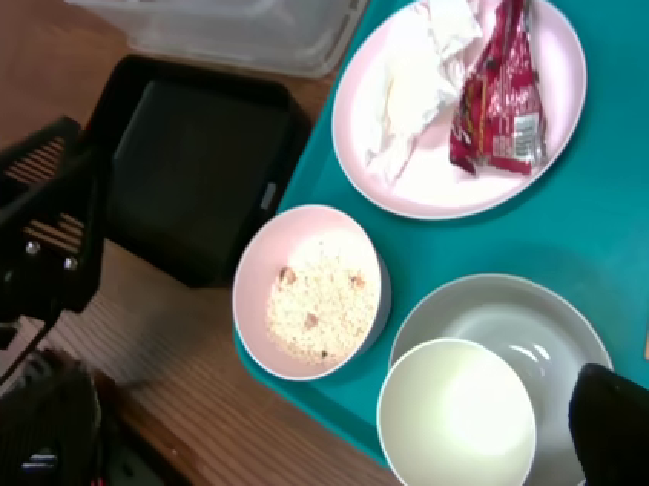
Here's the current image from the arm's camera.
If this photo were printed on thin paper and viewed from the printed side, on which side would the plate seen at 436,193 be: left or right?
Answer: Right
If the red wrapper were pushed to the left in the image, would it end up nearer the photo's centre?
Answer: Yes
